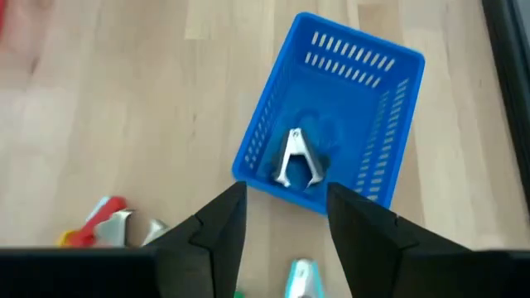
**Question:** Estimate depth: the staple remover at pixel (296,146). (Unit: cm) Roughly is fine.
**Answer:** Around 24 cm.

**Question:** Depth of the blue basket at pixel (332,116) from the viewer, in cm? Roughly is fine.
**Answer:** 26 cm, roughly.

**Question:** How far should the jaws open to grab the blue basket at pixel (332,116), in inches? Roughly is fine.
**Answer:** 4 in or so.

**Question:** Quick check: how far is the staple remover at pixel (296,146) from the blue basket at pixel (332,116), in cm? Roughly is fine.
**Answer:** approx 5 cm

